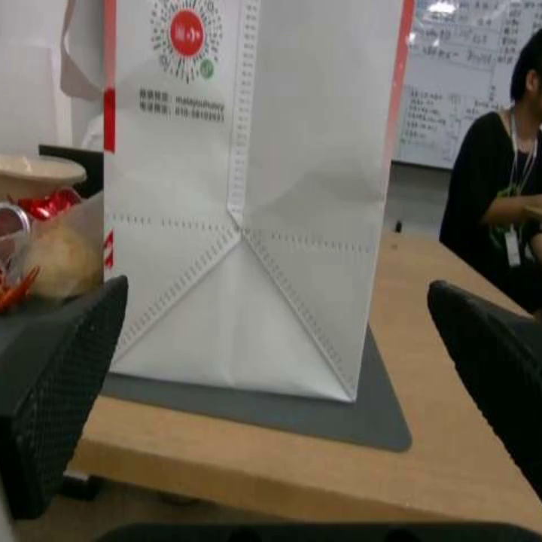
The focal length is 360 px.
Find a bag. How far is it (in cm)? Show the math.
Location: (250, 110)
Edges: (105, 196), (384, 200)
Apparent size = sqrt((384 - 105)^2 + (200 - 196)^2) = 279 px
Physical size ≈ 18.6 cm
Distance = focal length * physical size / apparent size = 360 * 18.6 / 279 = 24.0 cm
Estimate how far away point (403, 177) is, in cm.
271.7
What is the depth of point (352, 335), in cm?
25.5
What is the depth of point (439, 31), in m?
2.226
